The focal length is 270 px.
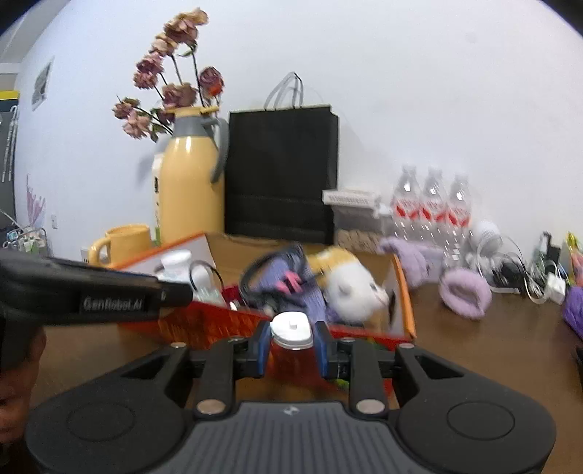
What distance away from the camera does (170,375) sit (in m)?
0.067

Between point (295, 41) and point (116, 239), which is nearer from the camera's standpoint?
point (116, 239)

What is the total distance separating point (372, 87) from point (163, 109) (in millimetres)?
476

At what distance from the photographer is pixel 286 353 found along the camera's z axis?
21.1 cm

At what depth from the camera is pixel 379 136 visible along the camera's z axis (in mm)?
550

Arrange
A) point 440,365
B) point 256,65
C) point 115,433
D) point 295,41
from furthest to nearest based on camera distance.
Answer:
point 256,65
point 295,41
point 440,365
point 115,433

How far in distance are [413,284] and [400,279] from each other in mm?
148

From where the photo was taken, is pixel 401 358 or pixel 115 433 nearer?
pixel 115 433

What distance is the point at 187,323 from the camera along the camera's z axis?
0.763 ft

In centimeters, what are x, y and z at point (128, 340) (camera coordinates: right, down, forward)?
(-18.4, 8.7, 25.7)

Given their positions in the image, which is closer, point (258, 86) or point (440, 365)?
point (440, 365)

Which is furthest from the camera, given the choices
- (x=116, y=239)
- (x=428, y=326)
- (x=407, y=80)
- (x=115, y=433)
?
(x=407, y=80)

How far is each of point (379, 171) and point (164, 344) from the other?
1.806ft

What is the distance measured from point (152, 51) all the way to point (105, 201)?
2.294 ft

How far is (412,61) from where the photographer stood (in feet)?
1.508

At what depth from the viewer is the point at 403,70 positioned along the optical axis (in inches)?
18.72

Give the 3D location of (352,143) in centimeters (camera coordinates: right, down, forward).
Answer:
(14.0, -27.7, 57.5)

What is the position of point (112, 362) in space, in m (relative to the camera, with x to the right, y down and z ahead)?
(-0.182, 0.101, 0.216)

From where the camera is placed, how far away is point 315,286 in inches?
10.98

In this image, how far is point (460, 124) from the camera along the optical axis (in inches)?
18.61

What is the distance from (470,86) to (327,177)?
435 millimetres

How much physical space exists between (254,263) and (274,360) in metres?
0.149

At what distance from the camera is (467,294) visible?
34.4 centimetres
